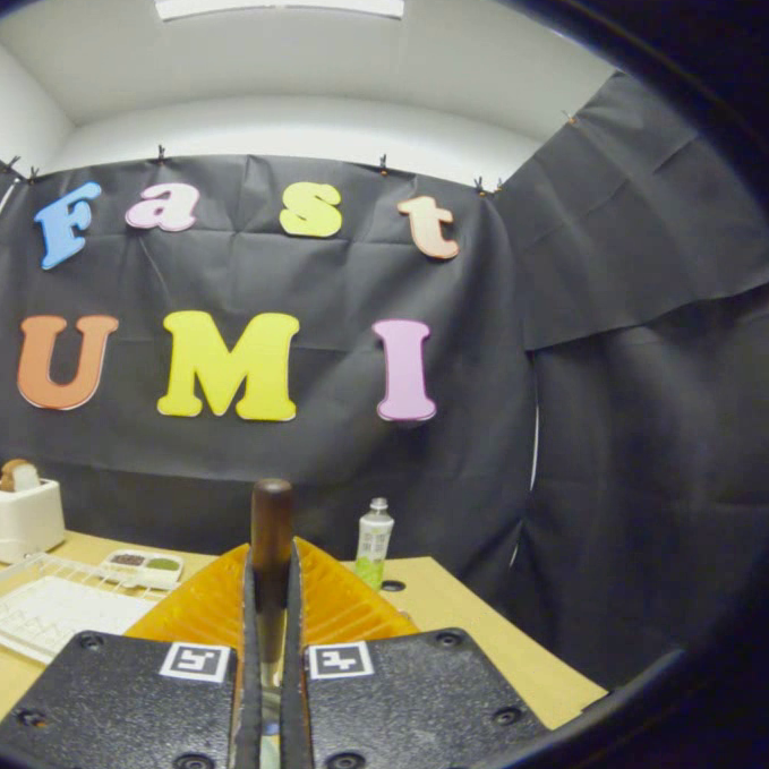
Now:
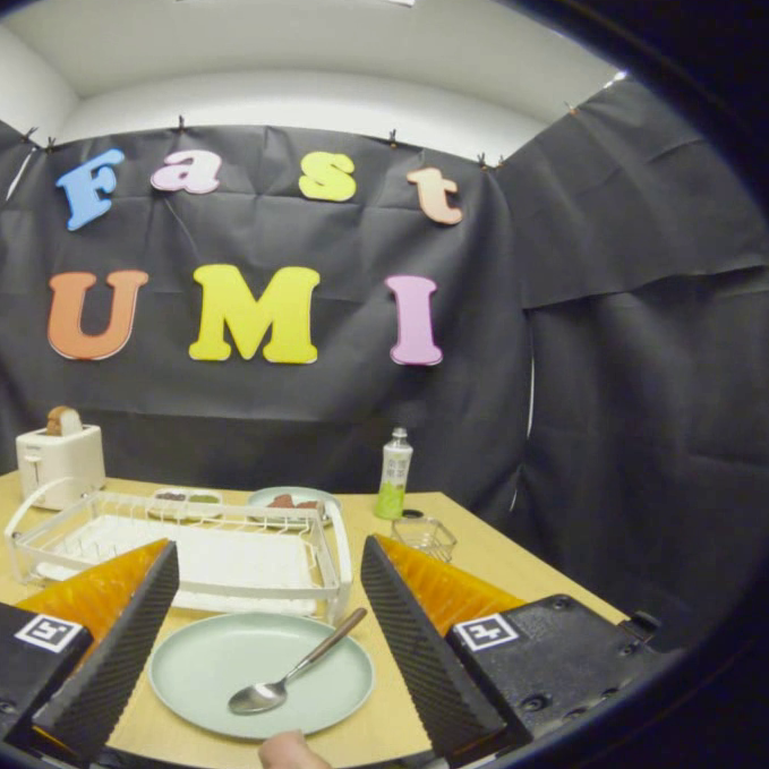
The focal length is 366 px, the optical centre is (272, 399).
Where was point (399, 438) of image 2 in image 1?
[378, 510]
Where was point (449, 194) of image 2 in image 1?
[443, 224]
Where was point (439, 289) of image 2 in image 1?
[433, 333]
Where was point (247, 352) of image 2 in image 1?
[219, 408]
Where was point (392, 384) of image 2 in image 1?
[379, 442]
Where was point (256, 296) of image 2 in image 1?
[229, 346]
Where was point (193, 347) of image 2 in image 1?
[161, 401]
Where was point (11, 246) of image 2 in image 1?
out of view
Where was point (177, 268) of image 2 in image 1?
[148, 314]
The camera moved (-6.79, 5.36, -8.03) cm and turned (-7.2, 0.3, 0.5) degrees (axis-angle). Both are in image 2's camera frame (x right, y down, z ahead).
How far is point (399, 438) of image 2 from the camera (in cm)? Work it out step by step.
Match in image 1: (378, 510)
Lens distortion: too large to triangulate
Depth by eye ≈ 68.6 cm
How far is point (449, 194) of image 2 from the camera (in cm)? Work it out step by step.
Match in image 1: (443, 224)
Lens distortion: too large to triangulate
Depth by eye ≈ 95.6 cm
